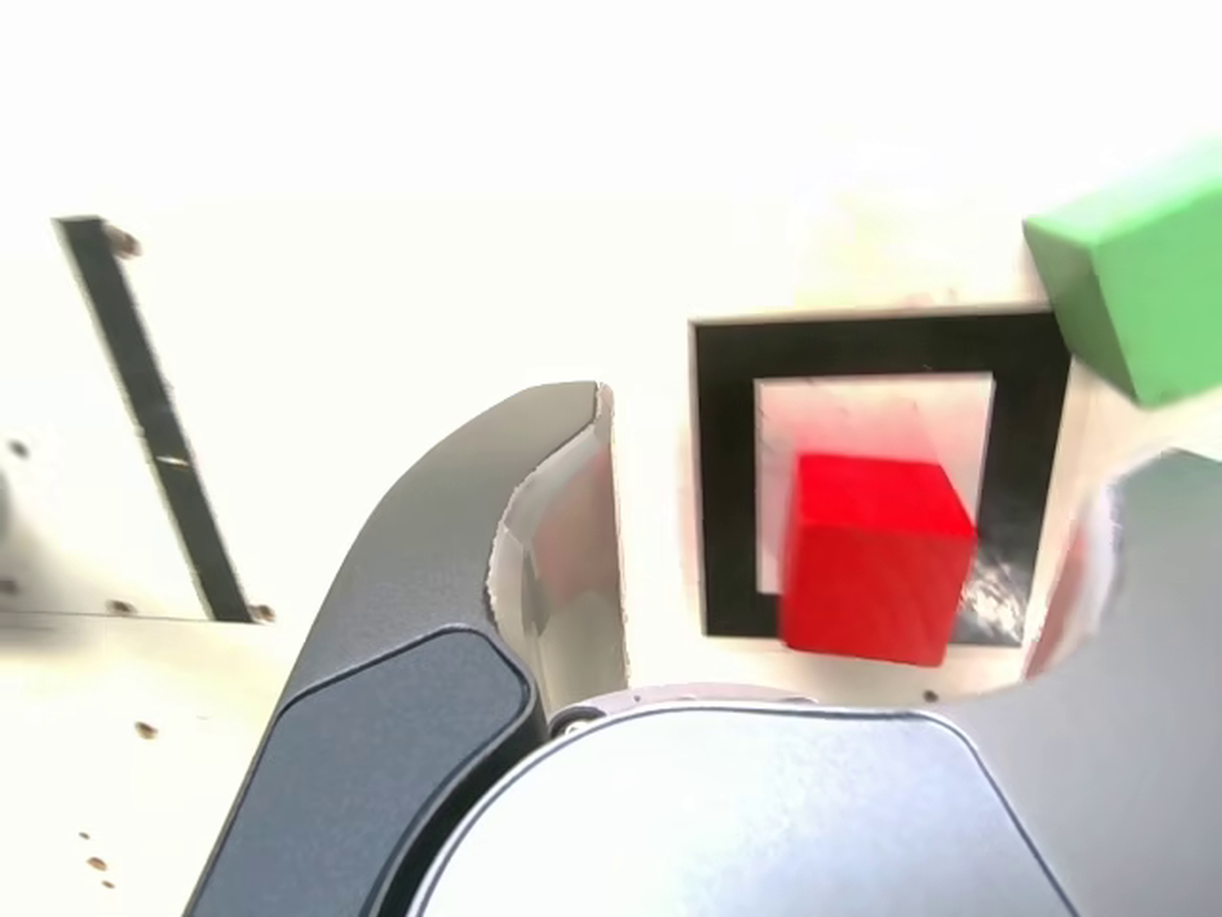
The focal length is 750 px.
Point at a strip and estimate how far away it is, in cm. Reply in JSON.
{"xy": [153, 442], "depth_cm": 25.4}
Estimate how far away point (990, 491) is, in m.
0.208
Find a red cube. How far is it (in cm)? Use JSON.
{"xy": [875, 554], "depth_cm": 17.9}
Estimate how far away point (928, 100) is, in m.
0.171
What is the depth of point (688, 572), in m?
0.237
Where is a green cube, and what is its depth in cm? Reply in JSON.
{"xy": [1137, 289], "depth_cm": 14.3}
